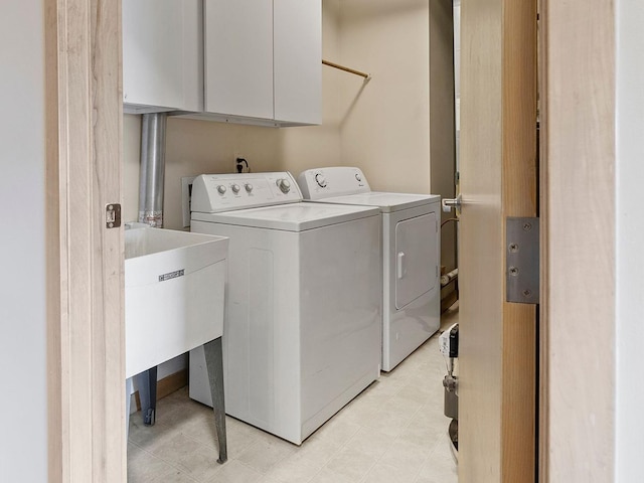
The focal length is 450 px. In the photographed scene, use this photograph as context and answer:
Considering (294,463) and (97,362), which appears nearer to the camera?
(97,362)

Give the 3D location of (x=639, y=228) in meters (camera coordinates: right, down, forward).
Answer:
(0.28, -0.01, 0.40)

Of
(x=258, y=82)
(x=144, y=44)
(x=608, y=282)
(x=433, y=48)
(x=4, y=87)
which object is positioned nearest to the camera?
(x=608, y=282)

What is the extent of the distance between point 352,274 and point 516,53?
1.69 meters

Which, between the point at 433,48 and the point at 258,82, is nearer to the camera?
the point at 258,82

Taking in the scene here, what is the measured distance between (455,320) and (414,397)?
4.15 ft

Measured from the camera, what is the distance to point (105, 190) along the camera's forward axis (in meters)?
1.01

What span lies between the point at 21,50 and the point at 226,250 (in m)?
0.95

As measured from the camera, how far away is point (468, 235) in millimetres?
1070

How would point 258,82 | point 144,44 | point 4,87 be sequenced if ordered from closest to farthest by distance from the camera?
point 4,87
point 144,44
point 258,82

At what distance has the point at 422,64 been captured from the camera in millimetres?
3250

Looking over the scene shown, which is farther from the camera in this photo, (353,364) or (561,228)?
(353,364)

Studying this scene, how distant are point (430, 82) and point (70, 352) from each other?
9.78 ft

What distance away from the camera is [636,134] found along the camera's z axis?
15.8 inches

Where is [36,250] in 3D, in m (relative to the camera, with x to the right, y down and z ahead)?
(-0.62, 0.02, 0.99)

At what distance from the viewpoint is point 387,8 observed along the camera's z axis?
10.9ft

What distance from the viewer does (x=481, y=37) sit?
0.83 metres

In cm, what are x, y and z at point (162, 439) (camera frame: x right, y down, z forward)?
(-68, 84, 193)

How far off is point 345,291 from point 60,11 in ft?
4.95

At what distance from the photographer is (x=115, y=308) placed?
41.6 inches

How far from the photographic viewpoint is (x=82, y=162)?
97 cm

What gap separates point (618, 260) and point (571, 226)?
0.05m

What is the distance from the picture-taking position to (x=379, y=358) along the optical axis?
247 cm
